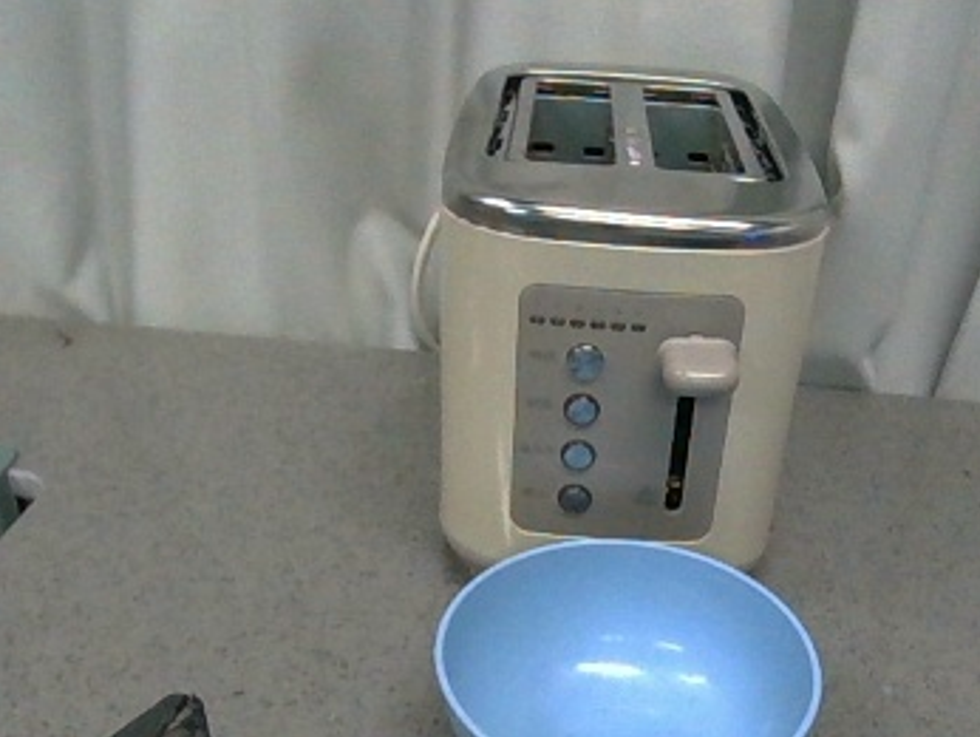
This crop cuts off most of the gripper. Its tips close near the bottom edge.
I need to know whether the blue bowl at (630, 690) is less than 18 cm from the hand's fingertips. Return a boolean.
False
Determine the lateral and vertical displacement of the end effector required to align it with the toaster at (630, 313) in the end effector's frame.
Aligning the claw with the toaster at (630, 313) in the gripper's own frame takes 1.6 cm to the right and 7.6 cm down.
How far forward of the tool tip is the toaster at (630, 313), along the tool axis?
33.2 cm or so.
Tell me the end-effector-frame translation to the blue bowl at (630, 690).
It's 1.8 cm to the right, 21.9 cm down and 28.6 cm forward.
